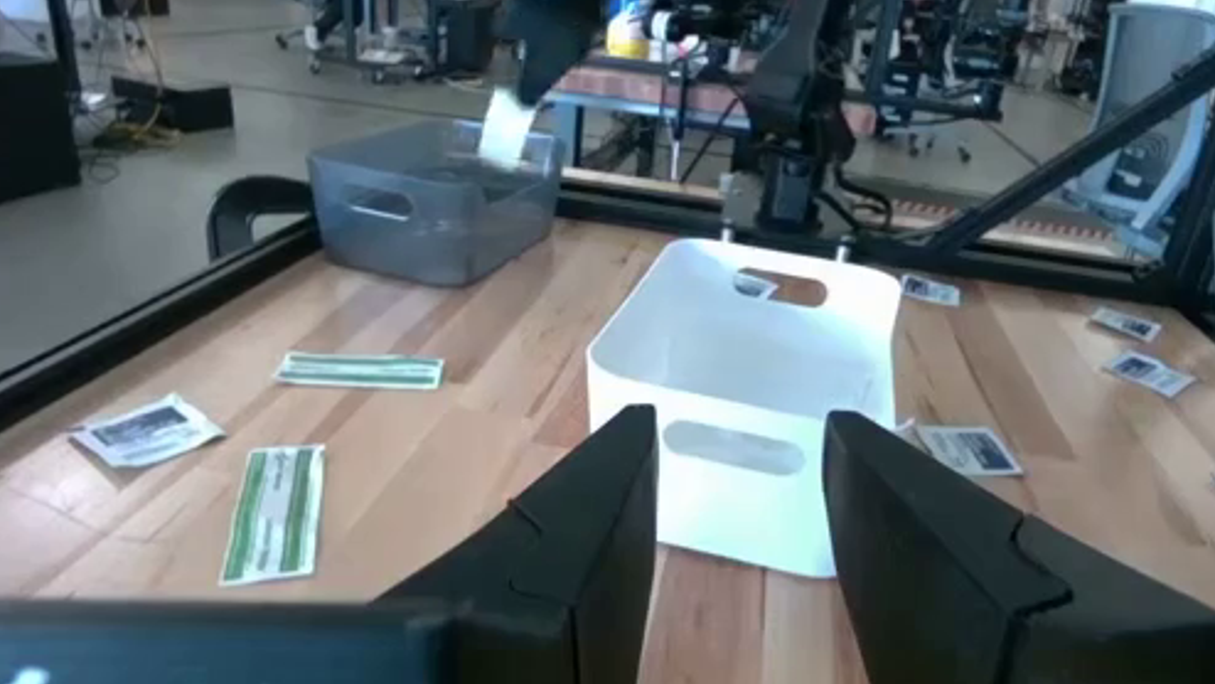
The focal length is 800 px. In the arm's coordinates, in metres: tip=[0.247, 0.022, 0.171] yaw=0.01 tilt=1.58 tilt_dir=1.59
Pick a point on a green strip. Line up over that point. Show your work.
Green strip: pixel (244, 517)
Spot straight below the gripper: below the image
Error right in the image ≈ -0.184 m
Error up in the image ≈ 0.195 m
Image right, in the arm's axes = (cos(yaw), sin(yaw)) = (cos(0.01), sin(0.01)) = (1.000, 0.010)
Image up, in the arm's axes = (-sin(yaw), cos(yaw)) = (-0.010, 1.000)
Move = error right × image right + error up × image up = -0.184 × (1.000, 0.010) + 0.195 × (-0.010, 1.000) = (-0.186, 0.193) m
Target = tip + move = (0.247, 0.022) + (-0.186, 0.193) = (0.061, 0.215) m
Length of the move = √((-0.186)² + 0.193²) = 0.268 m
Lined up before moving (within 0.02 m)? 0.268 ≥ 0.02, so no
